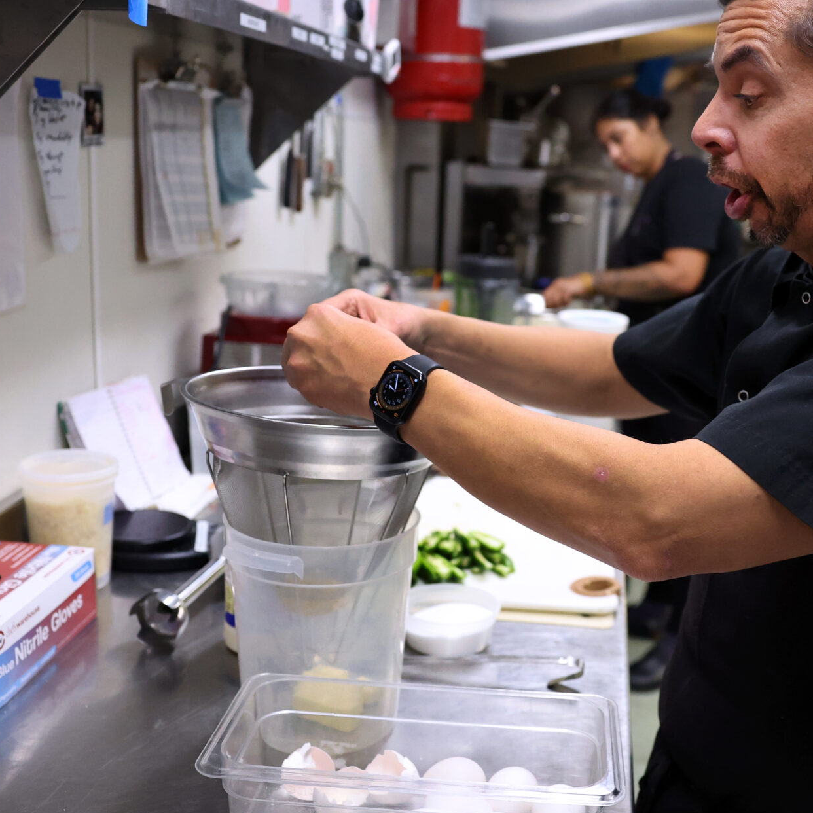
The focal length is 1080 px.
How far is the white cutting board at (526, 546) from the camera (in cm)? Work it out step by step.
Edge pixels: (416, 502), (616, 611)
Real span ≈ 38.3 cm
Span in pixels = √((616 − 416)² + (611 − 502)²) = 228 px
Depth = focal length × real span ÷ span in pixels = 1080 × 38.3 ÷ 228 = 181.4 cm
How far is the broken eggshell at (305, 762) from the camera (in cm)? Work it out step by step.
Edge pixels: (322, 749), (288, 793)
Real span ≈ 5.3 cm
Span in pixels = √((322 − 288)² + (793 − 749)²) = 56 px
Depth = focal length × real span ÷ span in pixels = 1080 × 5.3 ÷ 56 = 102.2 cm
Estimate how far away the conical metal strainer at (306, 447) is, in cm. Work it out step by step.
Edge pixels: (183, 388), (408, 521)
Real span ≈ 28.1 cm
Span in pixels = √((408 − 183)² + (521 − 388)²) = 261 px
Depth = focal length × real span ÷ span in pixels = 1080 × 28.1 ÷ 261 = 116.3 cm
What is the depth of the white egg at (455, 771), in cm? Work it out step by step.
Edge pixels: (424, 772), (486, 778)
Real span ≈ 6.0 cm
Span in pixels = √((486 − 424)² + (778 − 772)²) = 62 px
Depth = focal length × real span ÷ span in pixels = 1080 × 6.0 ÷ 62 = 104.5 cm
